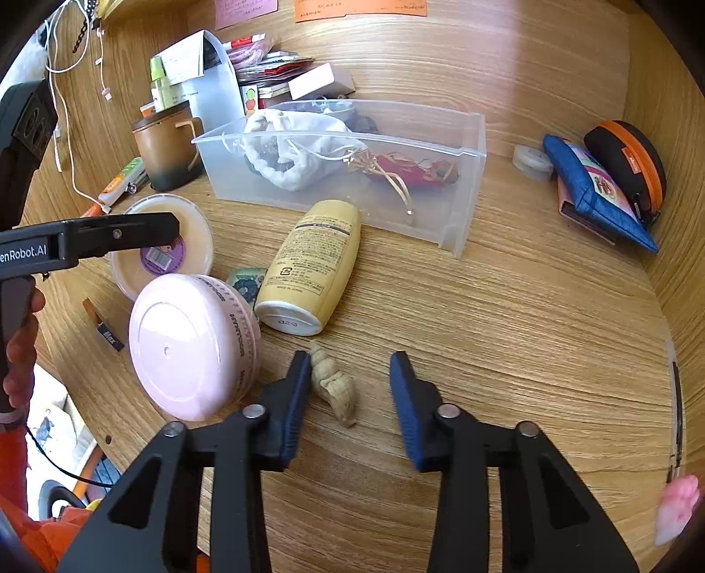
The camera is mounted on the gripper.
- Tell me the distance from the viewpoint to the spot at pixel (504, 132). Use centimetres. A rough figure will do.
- about 30 centimetres
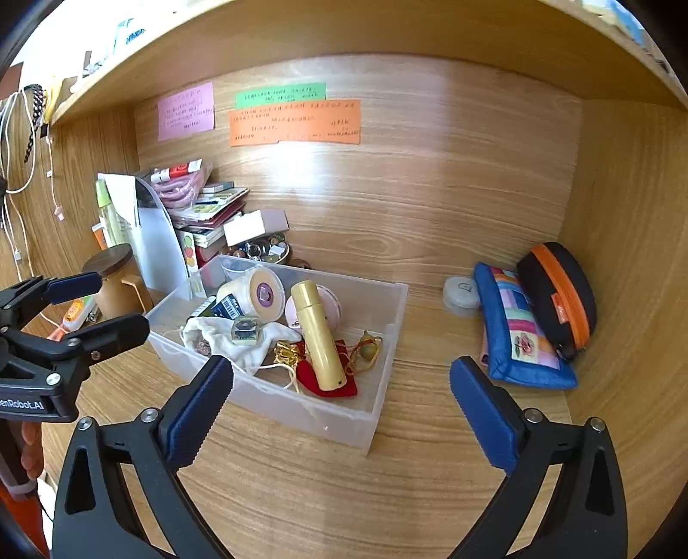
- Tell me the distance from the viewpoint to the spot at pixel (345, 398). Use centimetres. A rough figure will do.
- about 25 centimetres
